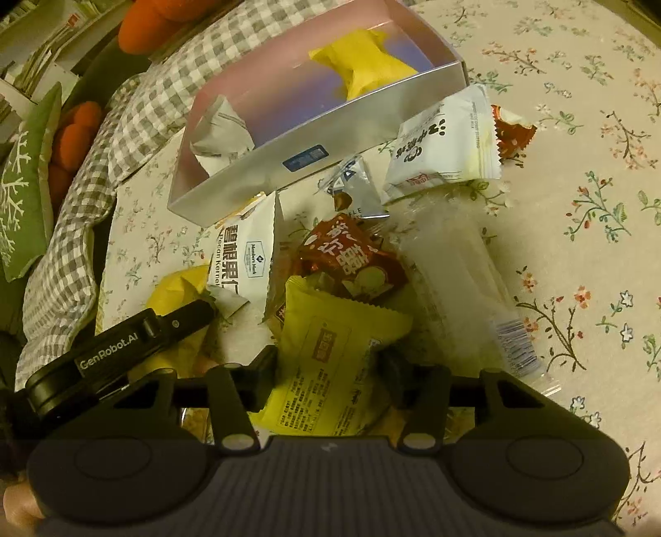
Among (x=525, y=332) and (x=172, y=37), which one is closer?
(x=525, y=332)

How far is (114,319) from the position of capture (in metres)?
0.303

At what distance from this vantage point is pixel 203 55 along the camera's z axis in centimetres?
30.0

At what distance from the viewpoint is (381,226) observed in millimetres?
173

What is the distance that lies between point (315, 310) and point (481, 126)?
0.111 m

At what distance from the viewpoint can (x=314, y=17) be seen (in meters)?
0.244

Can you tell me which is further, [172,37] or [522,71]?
[172,37]

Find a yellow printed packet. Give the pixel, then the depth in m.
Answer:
[342,351], 0.121 m

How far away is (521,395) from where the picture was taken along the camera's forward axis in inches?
2.69

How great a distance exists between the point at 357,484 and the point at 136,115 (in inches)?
19.65

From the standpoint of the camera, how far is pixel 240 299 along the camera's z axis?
198 mm

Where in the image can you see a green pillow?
(24, 181)

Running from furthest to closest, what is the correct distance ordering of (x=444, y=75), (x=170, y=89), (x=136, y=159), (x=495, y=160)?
(x=136, y=159) → (x=170, y=89) → (x=444, y=75) → (x=495, y=160)

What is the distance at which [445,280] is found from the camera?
130mm

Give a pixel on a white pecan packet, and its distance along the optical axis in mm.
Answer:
(247, 256), 166 mm

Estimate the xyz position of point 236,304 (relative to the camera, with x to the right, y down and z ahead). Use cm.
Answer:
(-6.1, 1.6, 20.1)

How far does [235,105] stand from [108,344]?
1.022 feet

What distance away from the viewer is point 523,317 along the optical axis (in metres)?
0.128

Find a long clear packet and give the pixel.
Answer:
[462,289]

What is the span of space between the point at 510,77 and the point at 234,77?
296 mm

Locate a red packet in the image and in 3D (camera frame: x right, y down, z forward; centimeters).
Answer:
(351, 256), at (1.2, -1.2, 15.3)

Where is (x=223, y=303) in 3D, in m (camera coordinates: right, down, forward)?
(-0.070, 0.015, 0.199)
